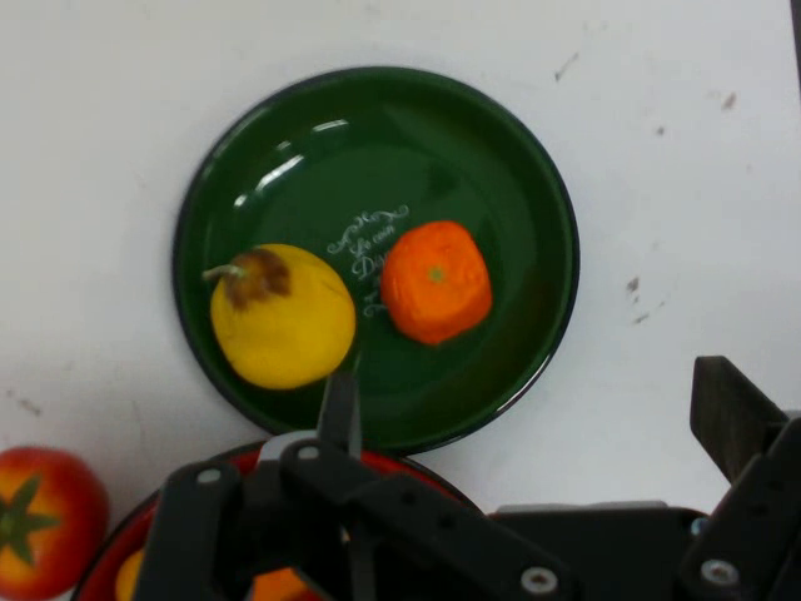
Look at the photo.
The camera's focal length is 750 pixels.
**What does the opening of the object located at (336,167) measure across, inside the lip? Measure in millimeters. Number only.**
213

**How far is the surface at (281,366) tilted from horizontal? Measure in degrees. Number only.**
53

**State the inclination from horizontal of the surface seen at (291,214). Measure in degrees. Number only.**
2

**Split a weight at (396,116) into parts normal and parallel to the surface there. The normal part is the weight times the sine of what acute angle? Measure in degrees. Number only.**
60

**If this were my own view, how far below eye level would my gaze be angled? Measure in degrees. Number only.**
76

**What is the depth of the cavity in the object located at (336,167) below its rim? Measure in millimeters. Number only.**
31

